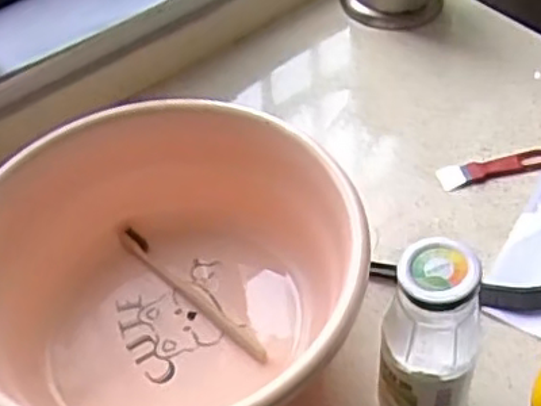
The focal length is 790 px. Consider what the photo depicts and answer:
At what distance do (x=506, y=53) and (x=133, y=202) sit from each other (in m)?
0.441

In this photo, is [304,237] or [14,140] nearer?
[304,237]

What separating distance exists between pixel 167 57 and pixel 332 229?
0.313 m

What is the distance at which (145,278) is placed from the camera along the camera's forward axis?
0.674m

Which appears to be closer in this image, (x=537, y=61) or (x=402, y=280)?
(x=402, y=280)

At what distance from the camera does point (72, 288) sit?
2.213 feet

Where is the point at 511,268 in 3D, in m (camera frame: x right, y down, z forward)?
(0.203, 0.055, 0.651)

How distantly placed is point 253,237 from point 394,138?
0.186m

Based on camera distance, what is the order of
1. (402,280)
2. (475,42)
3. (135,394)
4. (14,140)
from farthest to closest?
(475,42)
(14,140)
(135,394)
(402,280)

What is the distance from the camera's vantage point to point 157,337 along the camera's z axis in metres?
0.637

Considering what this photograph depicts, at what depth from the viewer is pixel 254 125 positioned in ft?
2.098

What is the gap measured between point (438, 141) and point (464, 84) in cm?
8.6

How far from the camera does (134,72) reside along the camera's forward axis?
816 mm

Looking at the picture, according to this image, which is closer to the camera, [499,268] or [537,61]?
[499,268]

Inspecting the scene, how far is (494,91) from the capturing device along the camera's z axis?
2.644 feet

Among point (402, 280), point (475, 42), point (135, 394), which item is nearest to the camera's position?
point (402, 280)

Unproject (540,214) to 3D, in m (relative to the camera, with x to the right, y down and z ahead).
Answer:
(0.244, 0.010, 0.698)

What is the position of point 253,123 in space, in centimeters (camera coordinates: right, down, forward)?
(-1.3, -6.4, 63.9)

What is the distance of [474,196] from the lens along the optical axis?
71.5cm

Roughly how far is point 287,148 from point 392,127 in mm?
191

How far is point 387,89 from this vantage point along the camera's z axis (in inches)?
31.97

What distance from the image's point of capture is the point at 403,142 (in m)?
0.770
